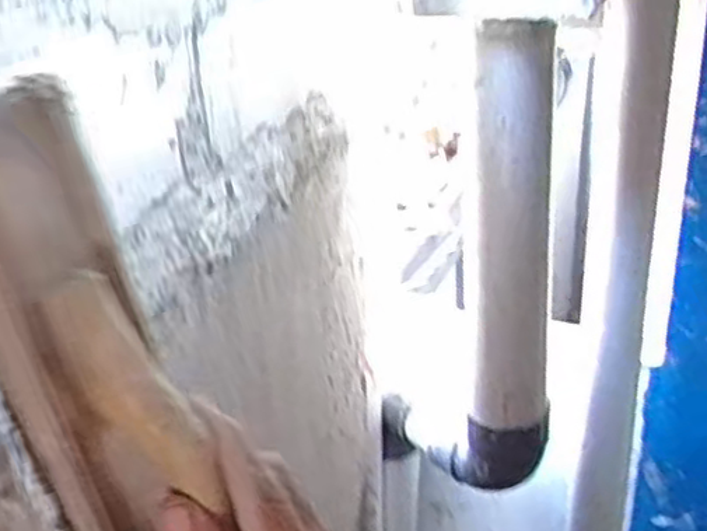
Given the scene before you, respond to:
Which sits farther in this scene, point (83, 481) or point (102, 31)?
point (102, 31)

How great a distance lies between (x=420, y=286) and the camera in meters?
1.764

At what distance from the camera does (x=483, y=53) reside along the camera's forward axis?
3.325ft

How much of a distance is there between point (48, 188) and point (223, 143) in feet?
1.624

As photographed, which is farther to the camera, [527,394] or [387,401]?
[387,401]

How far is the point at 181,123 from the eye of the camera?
76.2 centimetres

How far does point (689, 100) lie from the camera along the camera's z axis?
124.8cm

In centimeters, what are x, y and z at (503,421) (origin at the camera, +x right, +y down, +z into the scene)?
(20.7, 21.4, 121.9)

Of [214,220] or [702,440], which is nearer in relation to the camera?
[214,220]

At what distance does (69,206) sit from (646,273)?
1.143 meters

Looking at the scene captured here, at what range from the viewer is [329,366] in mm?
1135

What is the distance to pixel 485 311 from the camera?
1.176 metres

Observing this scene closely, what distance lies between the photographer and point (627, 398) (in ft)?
4.445

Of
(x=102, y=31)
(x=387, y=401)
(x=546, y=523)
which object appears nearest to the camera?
(x=102, y=31)

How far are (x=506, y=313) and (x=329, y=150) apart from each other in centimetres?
32.7

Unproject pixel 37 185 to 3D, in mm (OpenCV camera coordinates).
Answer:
(-117, -29, 336)

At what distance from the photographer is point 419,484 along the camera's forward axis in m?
1.630

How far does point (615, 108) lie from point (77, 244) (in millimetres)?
908

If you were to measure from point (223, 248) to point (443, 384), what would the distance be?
652 mm

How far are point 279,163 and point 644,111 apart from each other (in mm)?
545

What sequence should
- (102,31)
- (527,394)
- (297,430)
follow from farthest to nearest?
1. (527,394)
2. (297,430)
3. (102,31)

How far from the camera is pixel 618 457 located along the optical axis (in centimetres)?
136.6

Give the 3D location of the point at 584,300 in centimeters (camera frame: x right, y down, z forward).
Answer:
(34.6, 5.3, 132.1)
